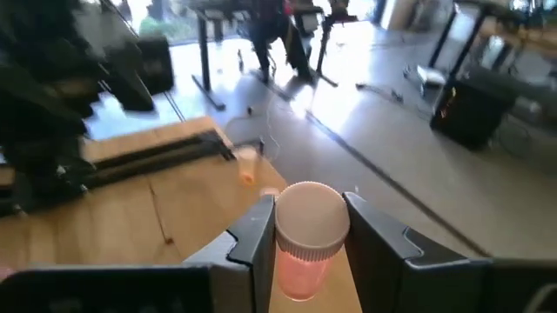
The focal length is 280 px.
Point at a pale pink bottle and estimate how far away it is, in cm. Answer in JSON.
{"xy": [312, 221], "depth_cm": 9.1}
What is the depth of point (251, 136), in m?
2.24
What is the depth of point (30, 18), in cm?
21.7
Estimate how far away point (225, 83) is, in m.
2.92
